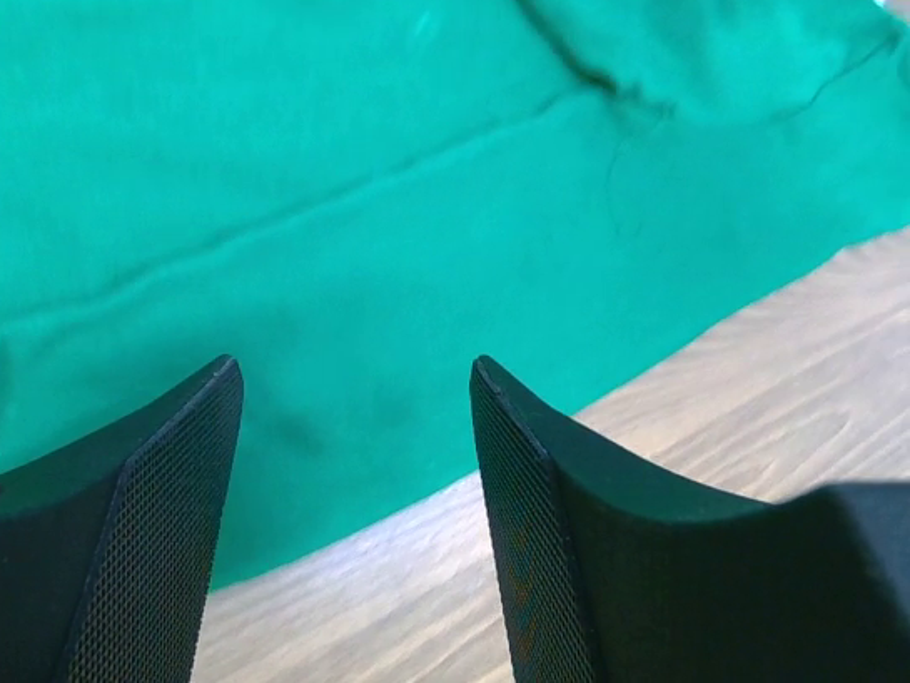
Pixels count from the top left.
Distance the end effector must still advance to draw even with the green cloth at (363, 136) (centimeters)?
Roughly 10.1 cm
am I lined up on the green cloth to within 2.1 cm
Yes
